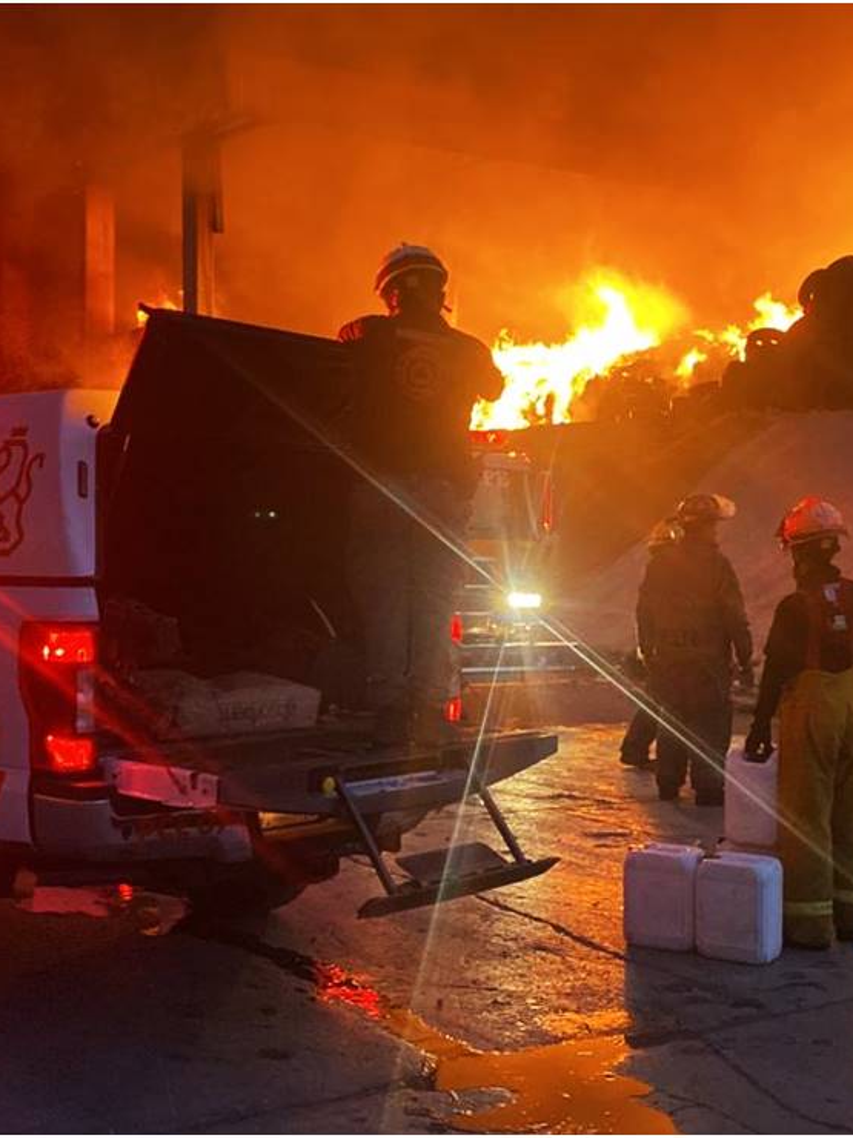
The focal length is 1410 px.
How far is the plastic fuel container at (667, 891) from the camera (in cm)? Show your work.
Endpoints: (662, 843), (662, 951)
Real size ≈ 38.6 cm
Apparent size = 951 - 843 = 108 px
Distance = focal length · real size / apparent size = 1410 · 38.6 / 108 = 503.9 cm
